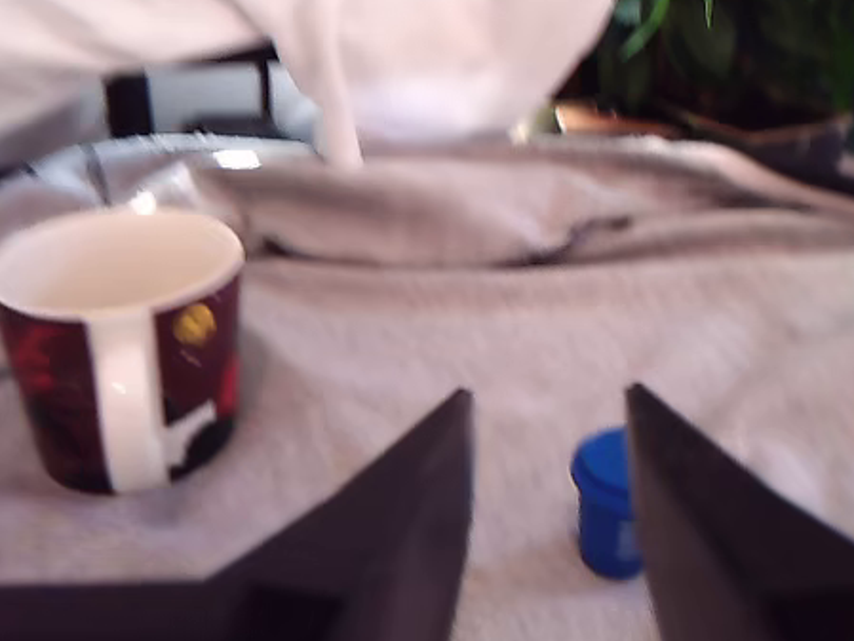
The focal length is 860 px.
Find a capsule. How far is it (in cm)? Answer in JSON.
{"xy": [605, 506], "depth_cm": 26.9}
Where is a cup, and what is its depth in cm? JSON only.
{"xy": [116, 350], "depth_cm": 28.2}
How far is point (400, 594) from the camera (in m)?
0.09
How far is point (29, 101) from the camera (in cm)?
39.9
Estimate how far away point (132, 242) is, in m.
0.34
